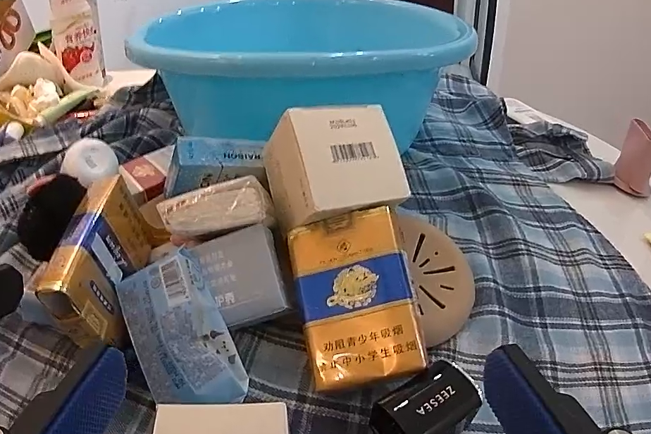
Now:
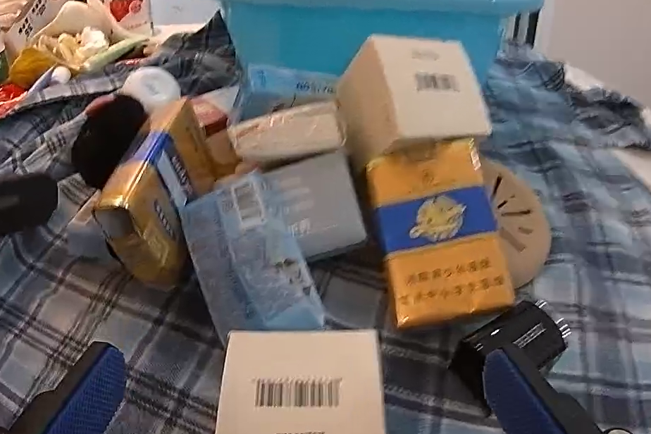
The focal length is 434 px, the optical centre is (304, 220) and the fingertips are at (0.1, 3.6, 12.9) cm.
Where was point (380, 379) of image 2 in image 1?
out of view
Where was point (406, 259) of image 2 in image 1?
[323, 328]
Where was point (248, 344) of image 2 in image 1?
[172, 416]
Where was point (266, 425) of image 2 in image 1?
out of view
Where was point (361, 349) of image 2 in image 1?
[271, 419]
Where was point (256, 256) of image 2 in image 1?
[182, 332]
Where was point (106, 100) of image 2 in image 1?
[48, 175]
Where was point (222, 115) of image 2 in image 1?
[162, 178]
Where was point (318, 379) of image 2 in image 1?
out of view
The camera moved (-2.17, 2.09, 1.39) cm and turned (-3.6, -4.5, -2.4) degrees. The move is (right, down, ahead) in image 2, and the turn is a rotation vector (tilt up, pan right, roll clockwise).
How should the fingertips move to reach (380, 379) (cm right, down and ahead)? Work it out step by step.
Match in image 1: out of view, so can't triangulate
Depth by eye ≈ 12.6 cm
Right of the camera ≈ 2.4 cm
Down from the camera ≈ 4.9 cm
Offset = (right, down, depth) - fingertips = (2.4, 4.9, 12.6) - (0.1, 3.6, 12.9) = (2.3, 1.3, -0.3) cm
Is that point where the fingertips would close? maybe
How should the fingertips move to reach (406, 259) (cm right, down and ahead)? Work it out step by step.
Match in image 1: (323, 328)
Lens distortion: small
Corrected for the turn = (323, 328) rotated by (3.6, 4.5, 2.4) degrees = (353, 301)
Disparity in x = 353 - 406 = -53 px
Pixels from centre = 353 - 304 = 49 px
Depth = (focal length * move right - pixels from centre * move ahead) / disparity = (434 * (-2.17) - 49 * 1.39) / (-53) = (-941.78 - 68.11) / (-53) = -1009.89 / (-53) = 19.1 cm
Right of the camera = (x - centre x) * depth / focal length = (406 - 304) * 19.1 / 434 = 4.5 cm
Down from the camera = (y - centre y) * depth / focal length = (259 - 220) * 19.1 / 434 = 1.7 cm
Offset = (right, down, depth) - fingertips = (4.5, 1.7, 19.1) - (0.1, 3.6, 12.9) = (4.4, -1.9, 6.2) cm
Is that point where the fingertips would close? no
